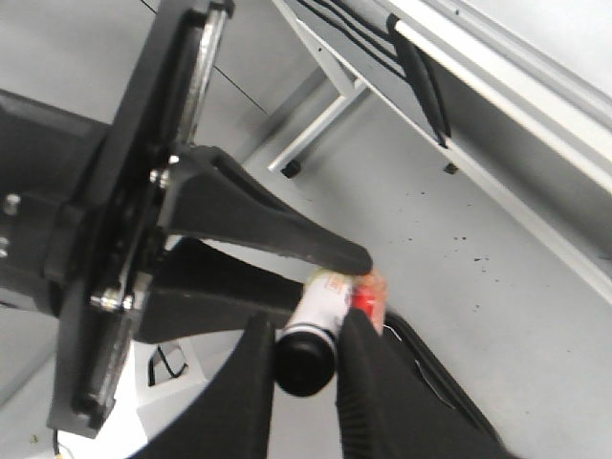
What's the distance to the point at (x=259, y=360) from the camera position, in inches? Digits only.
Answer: 3.5
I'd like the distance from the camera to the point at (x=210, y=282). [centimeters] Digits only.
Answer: 15.8
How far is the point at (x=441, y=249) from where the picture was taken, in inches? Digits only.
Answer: 43.4
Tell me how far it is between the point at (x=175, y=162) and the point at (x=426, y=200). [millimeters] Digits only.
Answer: 1065
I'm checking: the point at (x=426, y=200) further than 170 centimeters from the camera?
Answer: nope
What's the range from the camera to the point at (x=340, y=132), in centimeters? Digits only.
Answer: 131.8
